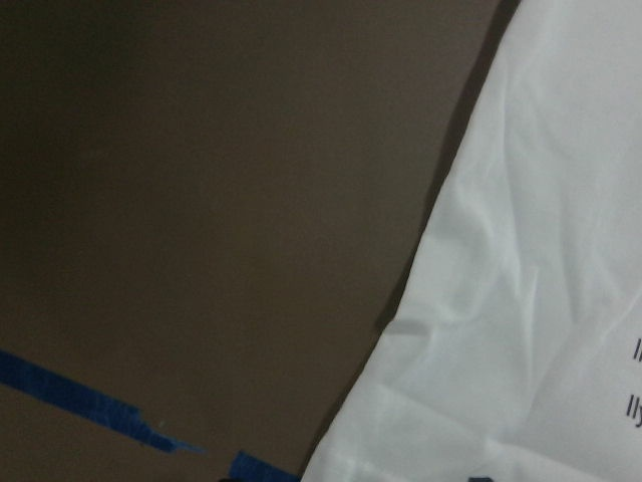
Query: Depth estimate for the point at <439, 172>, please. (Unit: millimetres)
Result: 179
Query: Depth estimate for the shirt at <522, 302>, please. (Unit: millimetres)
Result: 184
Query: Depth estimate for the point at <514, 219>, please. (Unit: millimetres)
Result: 183
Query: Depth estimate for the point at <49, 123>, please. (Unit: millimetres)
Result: 154
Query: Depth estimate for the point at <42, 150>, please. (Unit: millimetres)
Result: 154
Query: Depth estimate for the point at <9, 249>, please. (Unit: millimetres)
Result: 153
